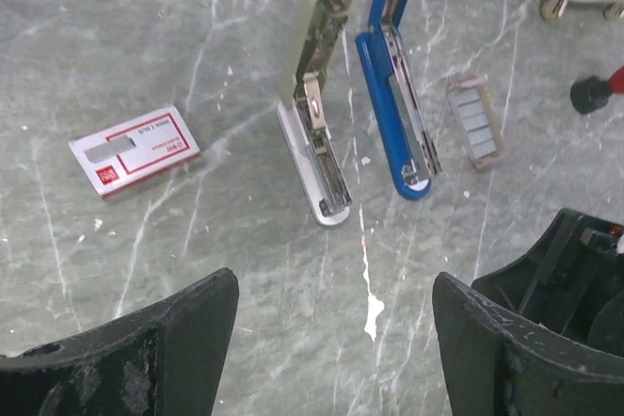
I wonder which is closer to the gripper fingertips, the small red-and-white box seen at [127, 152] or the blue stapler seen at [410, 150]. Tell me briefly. Nearer: the small red-and-white box
